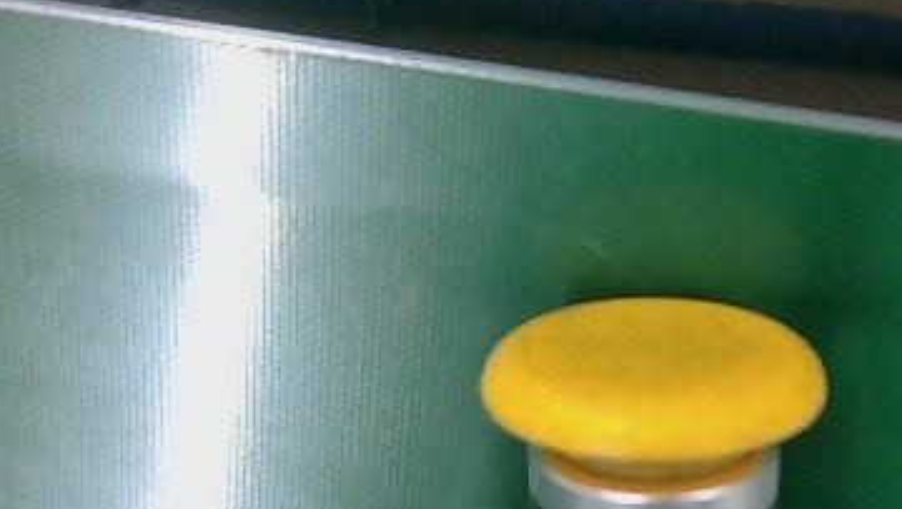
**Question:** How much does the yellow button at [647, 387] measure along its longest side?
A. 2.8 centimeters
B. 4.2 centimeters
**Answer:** B

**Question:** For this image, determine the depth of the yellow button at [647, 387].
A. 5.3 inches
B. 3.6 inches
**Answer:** A

